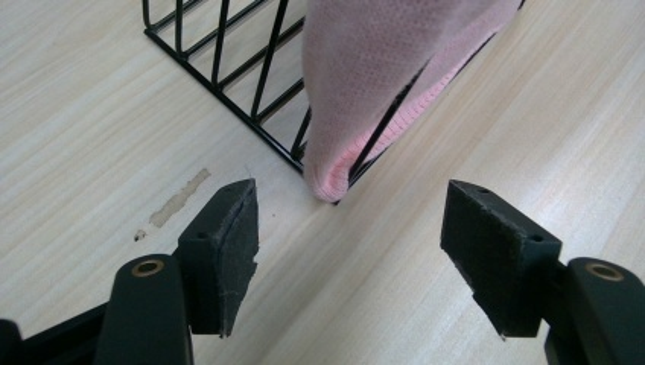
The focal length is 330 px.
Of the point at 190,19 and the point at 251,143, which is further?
the point at 190,19

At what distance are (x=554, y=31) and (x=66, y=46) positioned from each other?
0.320m

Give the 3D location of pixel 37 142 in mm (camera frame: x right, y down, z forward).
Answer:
(-161, -23, 184)

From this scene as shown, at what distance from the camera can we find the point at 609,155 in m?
0.194

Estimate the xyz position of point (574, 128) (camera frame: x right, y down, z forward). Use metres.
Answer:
(0.153, -0.033, 0.199)

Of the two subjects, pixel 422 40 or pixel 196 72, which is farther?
pixel 196 72

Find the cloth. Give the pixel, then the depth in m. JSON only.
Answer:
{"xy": [381, 75], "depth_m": 0.093}

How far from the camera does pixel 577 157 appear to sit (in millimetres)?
193

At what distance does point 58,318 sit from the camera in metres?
0.155

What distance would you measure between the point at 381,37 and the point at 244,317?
0.137 m

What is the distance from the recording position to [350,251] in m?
0.170

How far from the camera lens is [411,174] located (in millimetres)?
185

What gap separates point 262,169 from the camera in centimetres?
18.2

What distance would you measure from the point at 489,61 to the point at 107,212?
0.797 feet

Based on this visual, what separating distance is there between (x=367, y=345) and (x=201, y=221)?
0.383ft

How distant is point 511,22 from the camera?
0.224m

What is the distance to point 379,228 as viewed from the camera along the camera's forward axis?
0.175 m

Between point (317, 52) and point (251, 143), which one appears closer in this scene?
point (317, 52)
